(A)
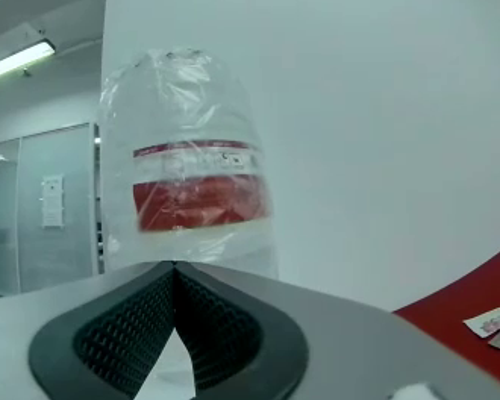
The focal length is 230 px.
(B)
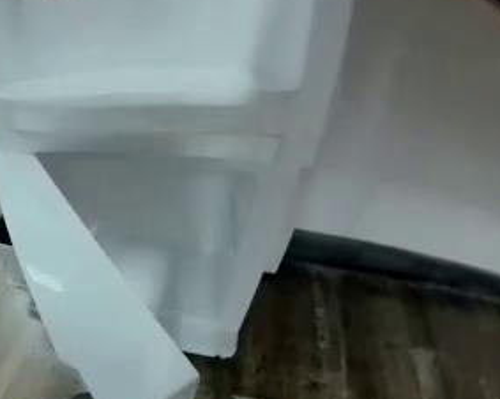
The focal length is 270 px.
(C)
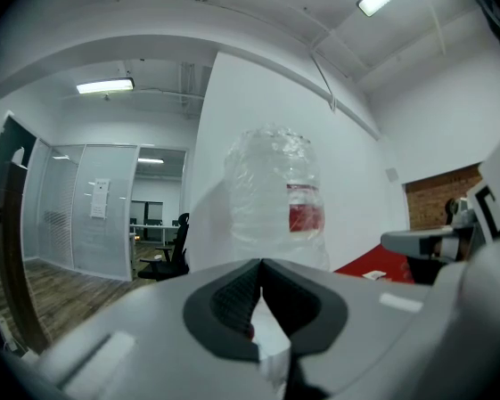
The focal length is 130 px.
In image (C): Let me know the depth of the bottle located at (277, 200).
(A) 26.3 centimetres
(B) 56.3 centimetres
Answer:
A
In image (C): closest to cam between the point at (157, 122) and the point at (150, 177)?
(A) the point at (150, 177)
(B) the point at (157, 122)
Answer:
B
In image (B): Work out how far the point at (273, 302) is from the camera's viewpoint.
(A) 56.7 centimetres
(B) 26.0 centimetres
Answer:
A
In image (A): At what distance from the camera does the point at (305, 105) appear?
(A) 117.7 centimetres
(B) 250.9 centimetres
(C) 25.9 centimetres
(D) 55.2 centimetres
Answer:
D
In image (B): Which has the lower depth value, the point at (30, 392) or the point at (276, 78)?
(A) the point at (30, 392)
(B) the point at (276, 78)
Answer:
B
